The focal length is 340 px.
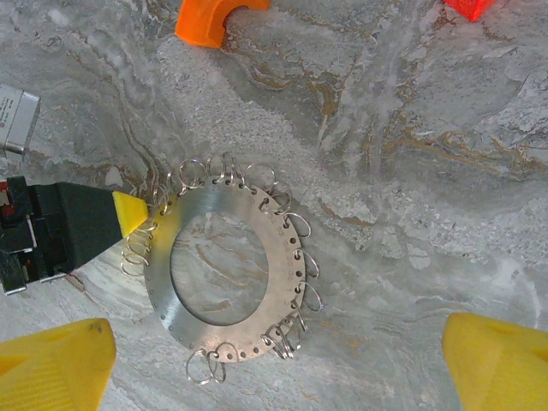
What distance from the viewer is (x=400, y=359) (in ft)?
0.675

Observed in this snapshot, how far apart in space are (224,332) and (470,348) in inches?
7.78

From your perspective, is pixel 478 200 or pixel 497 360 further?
pixel 478 200

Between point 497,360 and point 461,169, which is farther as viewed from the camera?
point 461,169

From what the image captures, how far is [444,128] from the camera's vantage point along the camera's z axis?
19.9 cm

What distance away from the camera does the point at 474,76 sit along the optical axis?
0.636 ft

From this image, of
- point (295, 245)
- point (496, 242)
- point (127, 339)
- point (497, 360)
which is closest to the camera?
point (497, 360)

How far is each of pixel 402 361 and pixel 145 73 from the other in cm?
29.5

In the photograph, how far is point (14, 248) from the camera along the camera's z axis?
187 mm

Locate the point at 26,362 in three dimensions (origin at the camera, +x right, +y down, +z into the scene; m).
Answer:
(-0.052, 0.033, 0.069)

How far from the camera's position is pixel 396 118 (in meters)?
0.210

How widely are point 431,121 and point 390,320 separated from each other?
126 mm

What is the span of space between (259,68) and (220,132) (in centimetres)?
5.5

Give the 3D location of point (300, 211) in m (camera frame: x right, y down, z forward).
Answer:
(0.018, 0.004, 0.232)

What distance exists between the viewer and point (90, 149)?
1.014 ft

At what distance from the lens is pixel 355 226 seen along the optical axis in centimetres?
21.8

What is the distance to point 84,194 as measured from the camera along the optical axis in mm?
232
